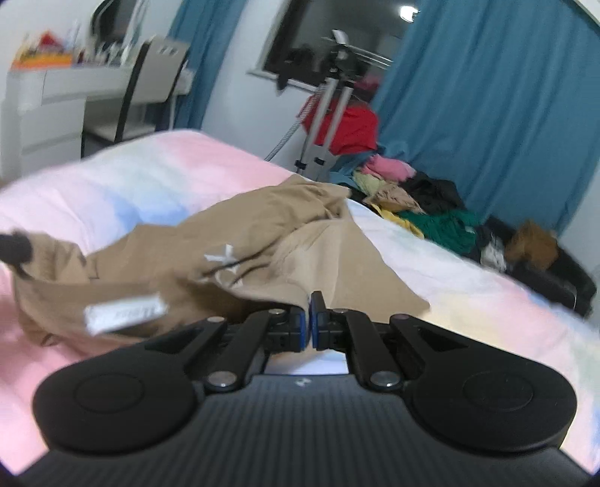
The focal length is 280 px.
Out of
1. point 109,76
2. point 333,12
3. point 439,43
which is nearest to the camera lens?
point 109,76

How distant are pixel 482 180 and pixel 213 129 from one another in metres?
1.811

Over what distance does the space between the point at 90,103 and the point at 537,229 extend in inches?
99.03

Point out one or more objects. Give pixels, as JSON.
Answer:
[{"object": "white label", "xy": [126, 313]}, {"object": "tripod", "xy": [330, 112]}]

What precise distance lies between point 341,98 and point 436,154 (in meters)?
0.694

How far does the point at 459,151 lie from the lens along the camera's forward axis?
142.2 cm

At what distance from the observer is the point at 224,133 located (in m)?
1.790

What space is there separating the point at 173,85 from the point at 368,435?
1.675 m

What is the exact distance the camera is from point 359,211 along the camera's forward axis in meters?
0.623

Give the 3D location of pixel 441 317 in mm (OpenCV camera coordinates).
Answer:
(223, 136, 403)

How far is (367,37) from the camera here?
1436 millimetres

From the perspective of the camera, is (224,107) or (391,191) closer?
(391,191)

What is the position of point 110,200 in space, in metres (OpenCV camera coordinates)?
(-0.291, -0.049, 0.342)

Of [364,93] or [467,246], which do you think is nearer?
[467,246]

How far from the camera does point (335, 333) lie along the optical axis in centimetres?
9.4

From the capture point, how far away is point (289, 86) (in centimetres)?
157.8

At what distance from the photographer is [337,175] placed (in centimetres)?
141.8

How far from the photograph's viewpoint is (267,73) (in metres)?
1.570
